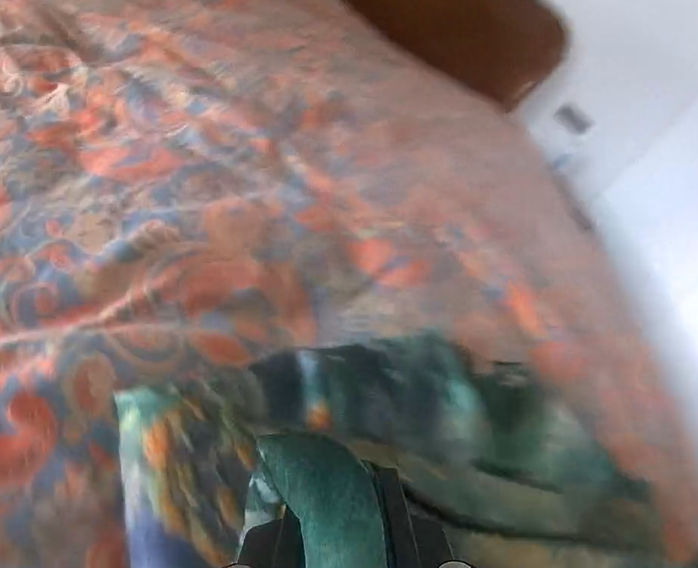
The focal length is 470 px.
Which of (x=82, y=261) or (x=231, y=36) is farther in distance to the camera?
(x=231, y=36)

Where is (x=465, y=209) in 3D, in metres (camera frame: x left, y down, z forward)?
(-0.201, -0.133, 0.792)

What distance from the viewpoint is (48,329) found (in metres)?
0.267

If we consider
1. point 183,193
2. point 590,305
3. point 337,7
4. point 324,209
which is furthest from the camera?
point 337,7

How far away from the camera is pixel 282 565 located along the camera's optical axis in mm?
75

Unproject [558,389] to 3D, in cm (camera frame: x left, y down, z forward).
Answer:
(-28.0, 13.1, 56.7)

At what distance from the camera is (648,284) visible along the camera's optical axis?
181.0cm

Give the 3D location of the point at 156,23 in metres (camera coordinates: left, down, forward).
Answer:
(0.352, -0.511, 0.732)

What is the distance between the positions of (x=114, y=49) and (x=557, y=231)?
994 millimetres

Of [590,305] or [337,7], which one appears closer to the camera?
[590,305]

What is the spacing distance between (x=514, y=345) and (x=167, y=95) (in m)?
0.553

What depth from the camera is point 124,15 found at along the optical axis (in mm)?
702

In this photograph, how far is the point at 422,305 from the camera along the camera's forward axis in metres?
0.510

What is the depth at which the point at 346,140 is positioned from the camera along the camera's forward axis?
74.3 cm

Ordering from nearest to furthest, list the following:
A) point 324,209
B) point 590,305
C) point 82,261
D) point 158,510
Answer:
point 158,510 → point 82,261 → point 324,209 → point 590,305

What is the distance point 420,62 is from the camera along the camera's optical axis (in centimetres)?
153.2

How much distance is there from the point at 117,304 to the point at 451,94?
141.9 cm

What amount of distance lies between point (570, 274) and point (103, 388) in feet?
2.877

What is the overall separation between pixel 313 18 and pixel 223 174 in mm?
977

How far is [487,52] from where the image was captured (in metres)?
1.671

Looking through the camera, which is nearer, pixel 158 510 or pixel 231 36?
pixel 158 510

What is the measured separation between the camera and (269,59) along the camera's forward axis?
83.3 cm

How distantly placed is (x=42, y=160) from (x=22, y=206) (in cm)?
7.1
